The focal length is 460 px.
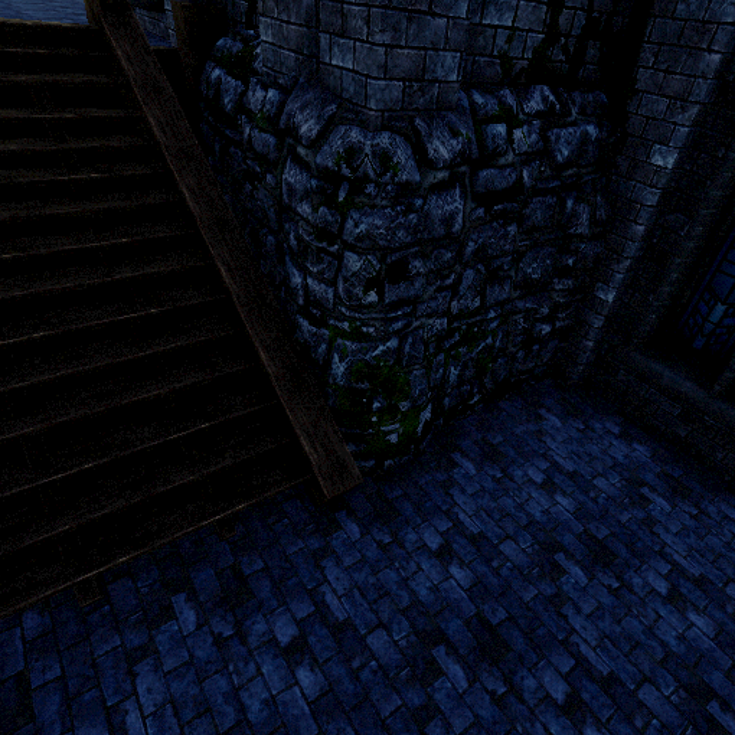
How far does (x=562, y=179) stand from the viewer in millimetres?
4680

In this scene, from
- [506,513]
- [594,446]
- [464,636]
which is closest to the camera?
[464,636]

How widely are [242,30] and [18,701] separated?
20.5 ft

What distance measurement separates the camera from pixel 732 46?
398 cm

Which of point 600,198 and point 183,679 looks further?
point 600,198

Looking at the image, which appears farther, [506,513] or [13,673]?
[506,513]

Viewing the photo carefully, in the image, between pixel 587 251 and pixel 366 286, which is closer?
pixel 366 286

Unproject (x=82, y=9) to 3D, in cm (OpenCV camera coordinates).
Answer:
(-579, -731, 1060)

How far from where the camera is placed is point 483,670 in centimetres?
332

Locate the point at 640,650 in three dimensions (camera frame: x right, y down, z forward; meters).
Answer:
(2.25, 2.33, 3.45)

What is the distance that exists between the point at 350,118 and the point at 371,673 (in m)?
4.15

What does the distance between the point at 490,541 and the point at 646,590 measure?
1.45m

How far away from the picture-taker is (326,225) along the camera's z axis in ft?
12.7

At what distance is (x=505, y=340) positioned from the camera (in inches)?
215

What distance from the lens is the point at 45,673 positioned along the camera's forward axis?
3.28 m

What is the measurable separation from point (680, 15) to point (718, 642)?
17.9 ft

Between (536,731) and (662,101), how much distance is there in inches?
218

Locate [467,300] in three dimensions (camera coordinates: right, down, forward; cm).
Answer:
(104, -66, 466)

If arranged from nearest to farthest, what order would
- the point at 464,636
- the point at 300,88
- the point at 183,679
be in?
the point at 183,679, the point at 464,636, the point at 300,88

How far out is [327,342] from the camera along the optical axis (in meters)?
4.27

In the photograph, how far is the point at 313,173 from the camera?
393cm

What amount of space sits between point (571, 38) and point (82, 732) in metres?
6.74

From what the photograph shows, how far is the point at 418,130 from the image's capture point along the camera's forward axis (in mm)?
3602
